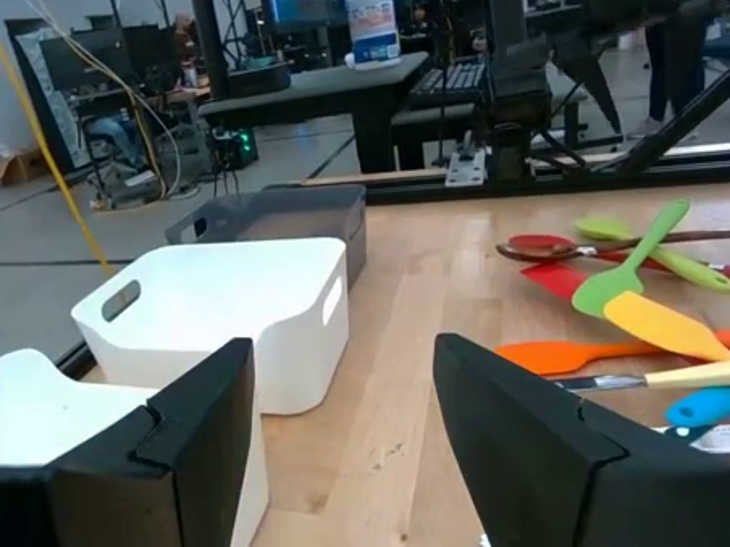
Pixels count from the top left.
(1) How far do the fingertips need to slide left or right to match up with the green spoon at <587, 302> (cm)?
Solution: 20.1 centimetres right
(2) How much does the wrist need to advance for the fingertips to be even with the green spoon at <587, 302> (cm)?
Solution: 24.6 centimetres
